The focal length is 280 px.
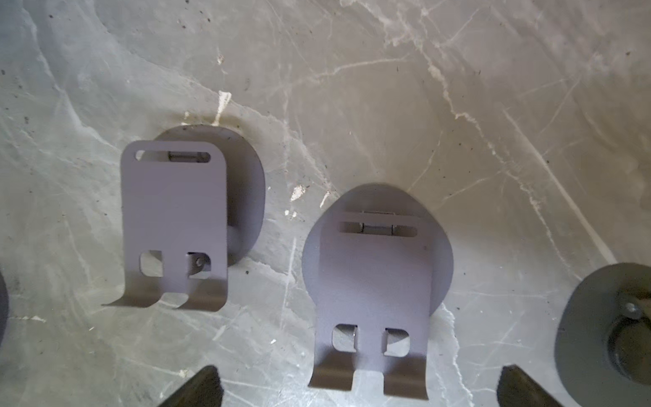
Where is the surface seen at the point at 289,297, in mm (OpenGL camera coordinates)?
(-21, -53, -169)

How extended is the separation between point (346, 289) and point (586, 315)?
0.14m

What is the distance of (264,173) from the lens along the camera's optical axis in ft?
0.58

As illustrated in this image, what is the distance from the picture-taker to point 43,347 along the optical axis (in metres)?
0.19

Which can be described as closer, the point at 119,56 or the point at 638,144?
the point at 638,144

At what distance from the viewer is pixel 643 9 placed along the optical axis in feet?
0.48

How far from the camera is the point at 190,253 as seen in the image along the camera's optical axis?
0.16 meters

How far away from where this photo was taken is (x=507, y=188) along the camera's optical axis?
15.2cm

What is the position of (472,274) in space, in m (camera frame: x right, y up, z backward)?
(0.085, -0.038, -0.153)

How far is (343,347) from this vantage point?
0.16 metres

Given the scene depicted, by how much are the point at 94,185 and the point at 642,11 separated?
0.34 meters

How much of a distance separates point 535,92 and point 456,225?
0.272ft

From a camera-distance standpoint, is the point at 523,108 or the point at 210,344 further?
the point at 210,344

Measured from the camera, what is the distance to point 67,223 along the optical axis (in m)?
0.20

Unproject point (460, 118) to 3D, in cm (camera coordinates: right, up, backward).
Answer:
(7.8, 4.5, -15.9)

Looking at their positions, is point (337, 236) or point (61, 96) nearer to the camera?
point (337, 236)

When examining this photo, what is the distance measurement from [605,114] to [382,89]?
4.92 inches

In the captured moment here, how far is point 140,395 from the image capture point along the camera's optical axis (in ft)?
0.59

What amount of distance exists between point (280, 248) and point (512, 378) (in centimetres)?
12.7

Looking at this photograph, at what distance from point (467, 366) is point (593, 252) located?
0.303ft

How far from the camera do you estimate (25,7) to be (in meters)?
0.21
